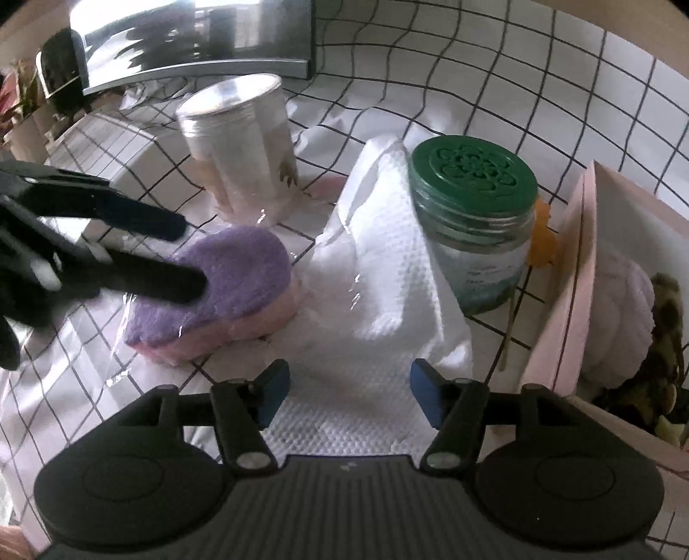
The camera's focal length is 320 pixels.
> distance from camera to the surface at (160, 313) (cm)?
16
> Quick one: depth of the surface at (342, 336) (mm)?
175
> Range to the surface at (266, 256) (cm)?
17
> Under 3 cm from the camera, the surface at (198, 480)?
No.
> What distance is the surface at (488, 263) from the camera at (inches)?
6
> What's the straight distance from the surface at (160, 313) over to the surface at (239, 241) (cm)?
6
